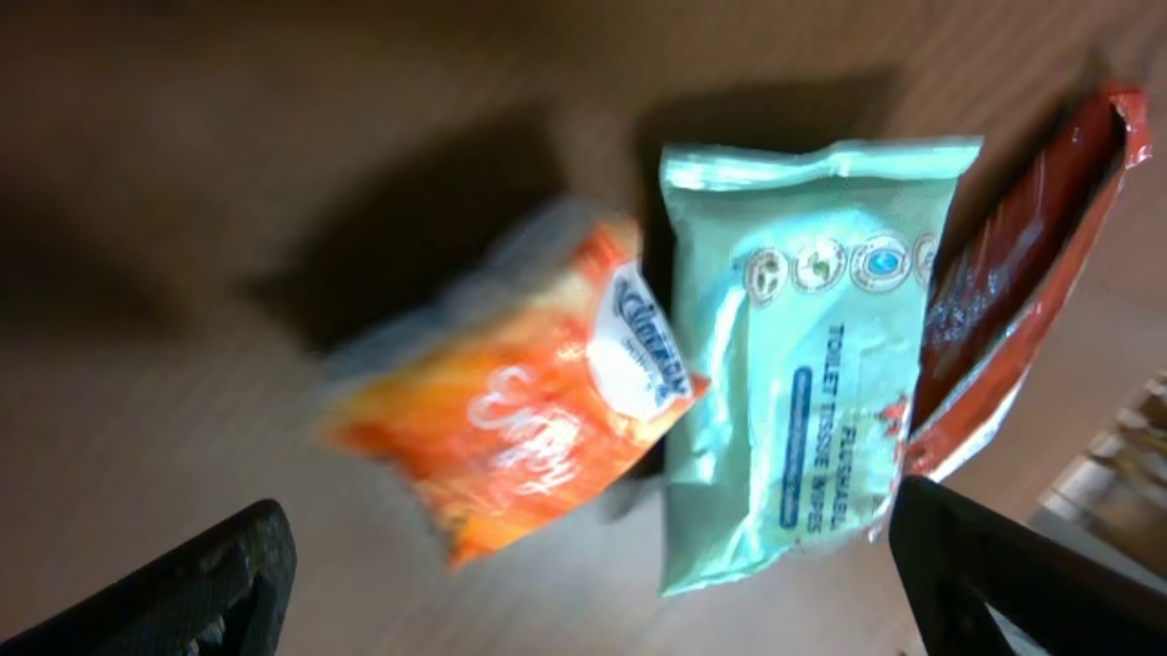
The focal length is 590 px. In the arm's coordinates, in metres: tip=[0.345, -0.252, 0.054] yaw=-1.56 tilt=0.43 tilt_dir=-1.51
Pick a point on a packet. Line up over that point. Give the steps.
Packet: at (808, 228)
Where the gripper would land: (517, 446)
Offset right in the image: about 0.080 m
Offset up in the image: about 0.034 m
Image right, in the arm's axes = (cos(yaw), sin(yaw)) = (cos(-1.56), sin(-1.56)) = (0.011, -1.000)
Image up, in the arm's axes = (-sin(yaw), cos(yaw)) = (1.000, 0.011)
Move = offset right * image right + offset up * image up = 0.080 * (0.011, -1.000) + 0.034 * (1.000, 0.011) = (0.035, -0.080) m
New position = tip + move = (0.345, -0.252) + (0.035, -0.080) = (0.380, -0.332) m
Length of the move = sqrt(0.035^2 + (-0.080)^2) = 0.087 m
Lined up to begin with (within 0.02 m)? 0.087 >= 0.02, so no
